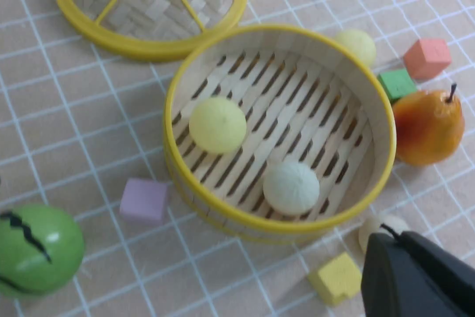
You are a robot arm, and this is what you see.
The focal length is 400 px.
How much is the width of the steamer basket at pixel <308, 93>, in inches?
8.5
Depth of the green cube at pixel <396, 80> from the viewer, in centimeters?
44.7
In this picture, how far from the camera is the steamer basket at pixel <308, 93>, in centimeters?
42.9
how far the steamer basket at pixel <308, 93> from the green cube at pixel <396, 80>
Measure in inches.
4.1
